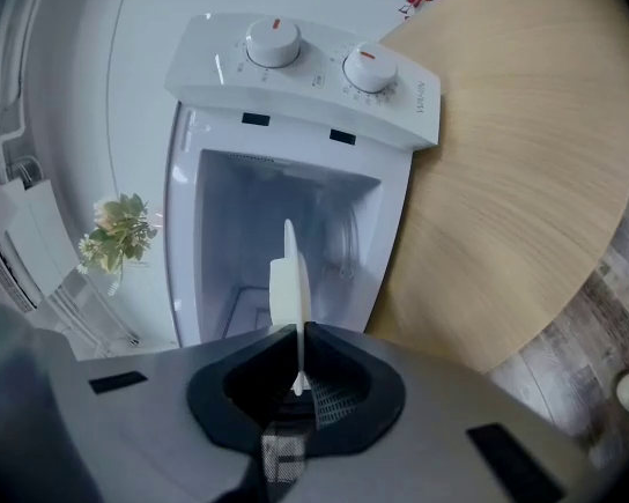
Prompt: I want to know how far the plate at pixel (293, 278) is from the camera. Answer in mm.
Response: Around 109 mm.

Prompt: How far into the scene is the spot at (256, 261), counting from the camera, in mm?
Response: Around 435 mm.

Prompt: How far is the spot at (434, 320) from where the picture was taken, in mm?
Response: Around 136 mm.

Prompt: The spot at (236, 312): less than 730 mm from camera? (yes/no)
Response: Yes.

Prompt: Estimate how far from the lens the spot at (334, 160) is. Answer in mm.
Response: Around 145 mm.

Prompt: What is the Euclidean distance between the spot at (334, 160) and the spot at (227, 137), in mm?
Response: Around 97 mm.

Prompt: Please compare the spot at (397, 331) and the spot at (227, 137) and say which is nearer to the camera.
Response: The spot at (227, 137).

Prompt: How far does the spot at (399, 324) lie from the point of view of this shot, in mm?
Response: Around 178 mm.

